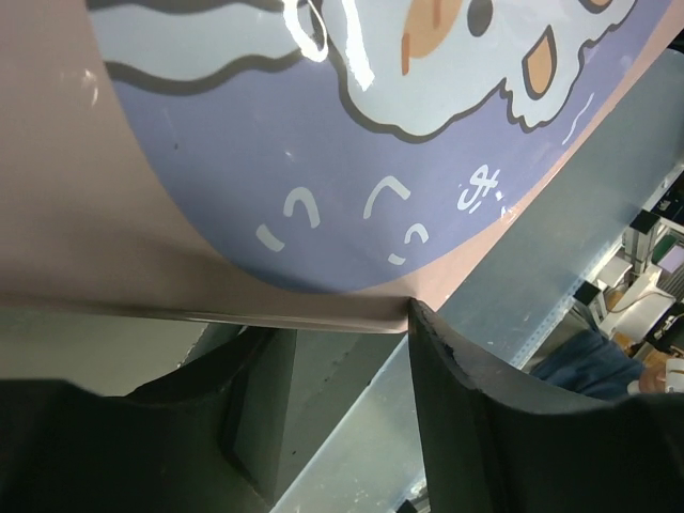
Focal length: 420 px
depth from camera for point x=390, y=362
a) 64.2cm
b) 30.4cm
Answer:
b) 30.4cm
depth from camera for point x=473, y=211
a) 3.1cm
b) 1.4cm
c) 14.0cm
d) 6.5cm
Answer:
c) 14.0cm
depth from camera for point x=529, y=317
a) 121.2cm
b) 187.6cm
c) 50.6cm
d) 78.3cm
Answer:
c) 50.6cm
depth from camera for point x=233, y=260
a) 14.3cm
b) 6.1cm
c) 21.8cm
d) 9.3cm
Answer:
d) 9.3cm
